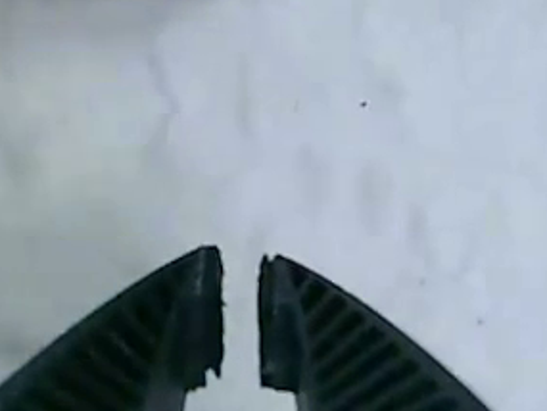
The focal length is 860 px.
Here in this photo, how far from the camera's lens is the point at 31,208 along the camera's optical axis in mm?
189

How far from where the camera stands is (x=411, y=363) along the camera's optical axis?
0.11m

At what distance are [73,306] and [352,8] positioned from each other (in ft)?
0.30

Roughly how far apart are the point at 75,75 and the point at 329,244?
0.07 m

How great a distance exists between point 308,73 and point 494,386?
7.9cm

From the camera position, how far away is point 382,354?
114 millimetres

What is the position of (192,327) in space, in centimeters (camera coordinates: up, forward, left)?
(-1.7, 12.4, 1.1)

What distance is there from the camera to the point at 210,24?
0.20 metres

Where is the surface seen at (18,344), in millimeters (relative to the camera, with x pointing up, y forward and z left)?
(-28, 180, 52)

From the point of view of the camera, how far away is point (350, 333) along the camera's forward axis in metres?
0.12

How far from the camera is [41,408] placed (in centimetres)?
10.2

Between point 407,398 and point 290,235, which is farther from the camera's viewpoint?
point 290,235

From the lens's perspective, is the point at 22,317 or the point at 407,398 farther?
the point at 22,317

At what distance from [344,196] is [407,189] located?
1.4cm

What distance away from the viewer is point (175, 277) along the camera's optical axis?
12.9 centimetres

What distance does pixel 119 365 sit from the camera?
0.11m

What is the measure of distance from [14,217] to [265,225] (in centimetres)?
5.4

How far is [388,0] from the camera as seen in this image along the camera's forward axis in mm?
202

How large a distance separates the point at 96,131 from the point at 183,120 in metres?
0.02

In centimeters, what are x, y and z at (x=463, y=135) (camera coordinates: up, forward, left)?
(1.6, 19.1, -4.2)
